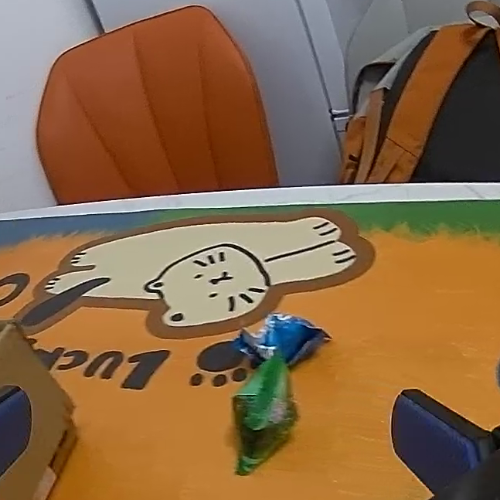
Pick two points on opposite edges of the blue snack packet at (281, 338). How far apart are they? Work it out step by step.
True span ≈ 4.6 cm
Edges: (249, 359), (309, 321)
Apparent span = √((309 − 249)² + (359 − 321)²) = 71 px
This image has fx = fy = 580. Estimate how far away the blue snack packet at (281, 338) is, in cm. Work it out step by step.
Distance = focal length × true span ÷ apparent span = 580 × 4.6 ÷ 71 = 37.6 cm
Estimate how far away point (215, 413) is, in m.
0.352
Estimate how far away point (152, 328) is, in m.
0.454
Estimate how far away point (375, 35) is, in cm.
86.4
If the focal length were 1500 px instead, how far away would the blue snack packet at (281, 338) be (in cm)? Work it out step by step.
Distance = focal length × true span ÷ apparent span = 1500 × 4.6 ÷ 71 = 97.2 cm
